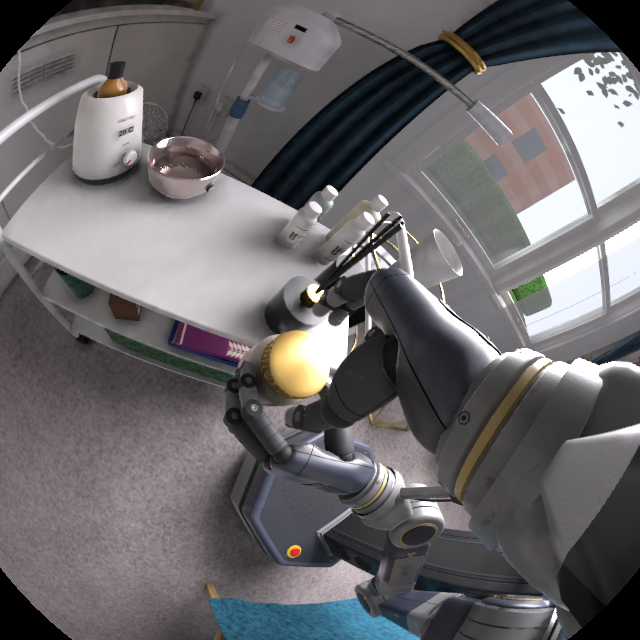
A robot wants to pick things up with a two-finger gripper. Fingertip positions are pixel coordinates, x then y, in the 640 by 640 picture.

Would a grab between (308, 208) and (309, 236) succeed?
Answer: Yes

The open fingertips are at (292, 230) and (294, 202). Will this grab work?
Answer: No

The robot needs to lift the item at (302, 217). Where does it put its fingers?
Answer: [[291, 209], [317, 230]]

